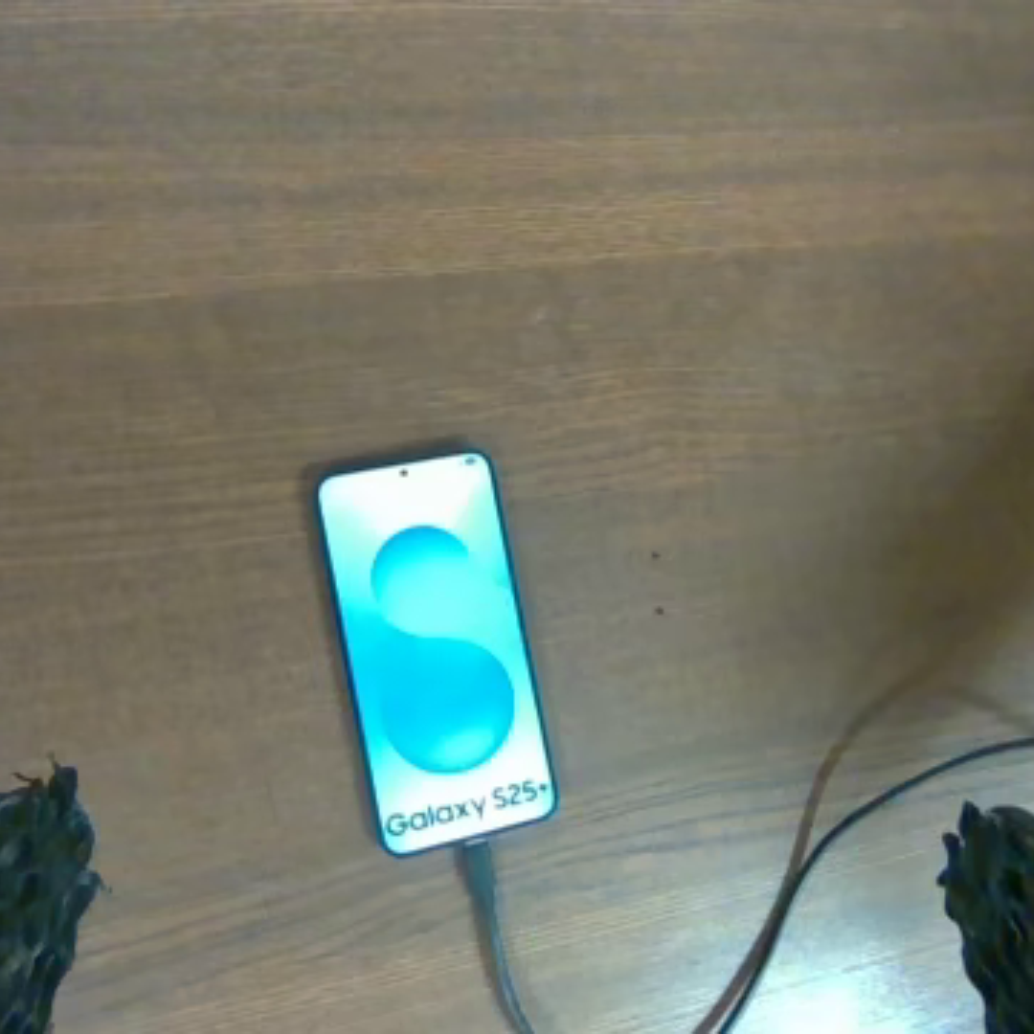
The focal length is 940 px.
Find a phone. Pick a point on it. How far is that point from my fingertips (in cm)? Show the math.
Where the fingertips would meet: at (529, 849), depth ~ 9.5 cm
Phone: at (412, 518), depth ~ 38.5 cm
Forward = object depth - fingertip depth = 38.5 - 9.5 = 29.0 cm
Right of the fingertips ~ -5.1 cm
Down from the fingertips ~ -3.4 cm
Total distance = sqrt(forward**2 + right**2 + down**2) = sqrt(29.0**2 + (-5.1)**2 + (-3.4)**2) = 29.6 cm
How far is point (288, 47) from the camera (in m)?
0.40
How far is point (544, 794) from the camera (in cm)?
39.0
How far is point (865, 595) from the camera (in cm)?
44.6
